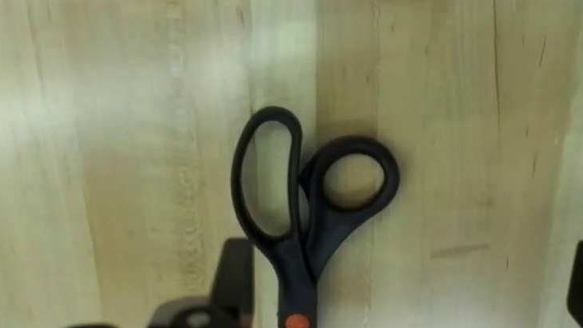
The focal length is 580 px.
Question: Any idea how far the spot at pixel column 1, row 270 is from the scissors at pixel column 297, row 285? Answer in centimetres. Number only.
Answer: 14.4

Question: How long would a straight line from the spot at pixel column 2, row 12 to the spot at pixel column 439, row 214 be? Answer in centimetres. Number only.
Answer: 20.6

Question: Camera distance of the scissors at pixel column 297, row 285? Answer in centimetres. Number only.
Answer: 26.8

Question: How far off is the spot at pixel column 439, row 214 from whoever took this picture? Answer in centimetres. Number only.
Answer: 26.2

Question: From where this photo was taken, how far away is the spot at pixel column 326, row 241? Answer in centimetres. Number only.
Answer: 26.1

